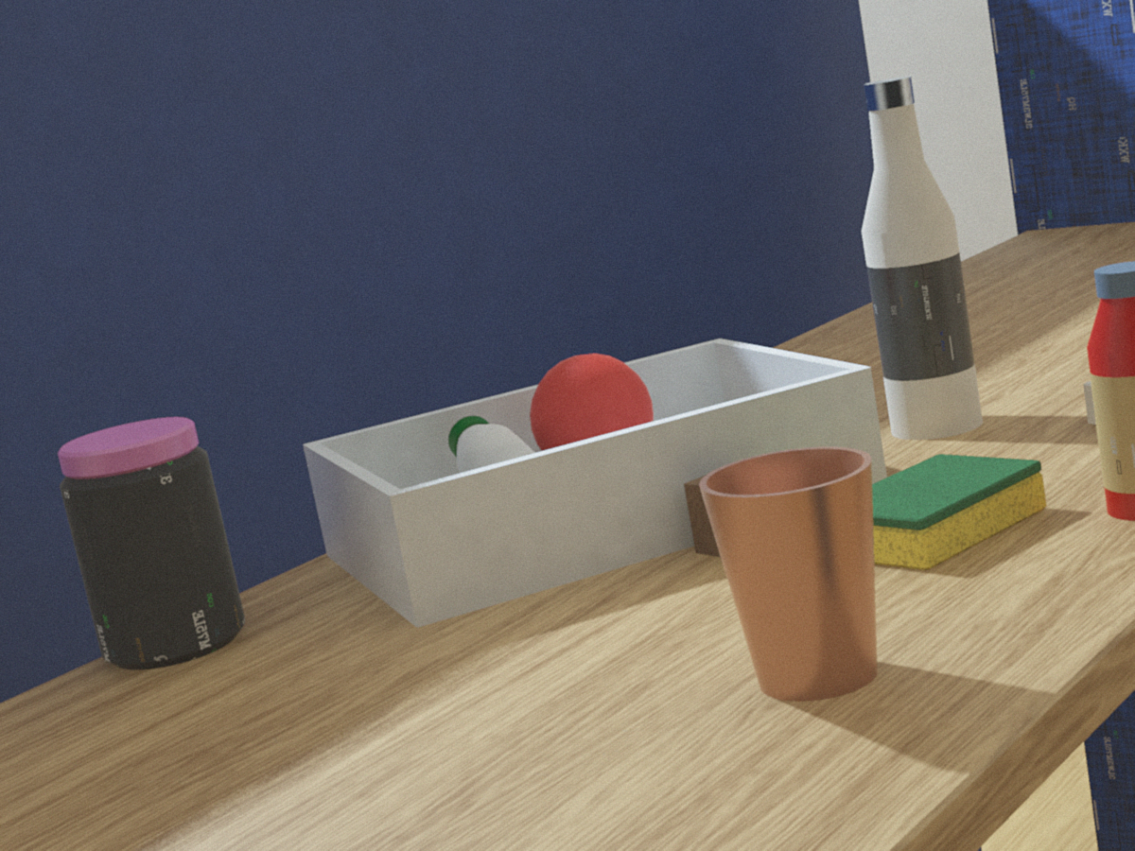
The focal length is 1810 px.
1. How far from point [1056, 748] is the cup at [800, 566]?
0.126 m
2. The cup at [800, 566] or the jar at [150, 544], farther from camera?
the jar
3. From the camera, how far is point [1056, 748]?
0.734 m
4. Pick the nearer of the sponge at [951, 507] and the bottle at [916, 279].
the sponge
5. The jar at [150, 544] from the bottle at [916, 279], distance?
0.507 m
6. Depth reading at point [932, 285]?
1.154 m
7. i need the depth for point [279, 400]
1.376 m
